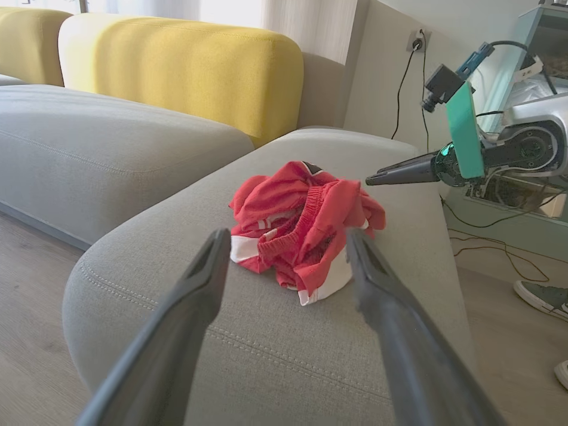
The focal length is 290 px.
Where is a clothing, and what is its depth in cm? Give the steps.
Pixel: (304, 228)
Endpoints: (273, 267), (332, 175)
Apparent size = √((332 − 273)² + (267 − 175)²) = 109 px
Actual size ≈ 13.5 cm
Distance from the camera = focal length × actual size ÷ apparent size = 290 × 13.5 ÷ 109 = 35.9 cm
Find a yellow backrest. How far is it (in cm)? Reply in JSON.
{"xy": [184, 68], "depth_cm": 110.3}
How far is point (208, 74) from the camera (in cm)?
107.7
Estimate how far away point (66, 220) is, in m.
0.745
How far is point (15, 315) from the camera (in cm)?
64.5
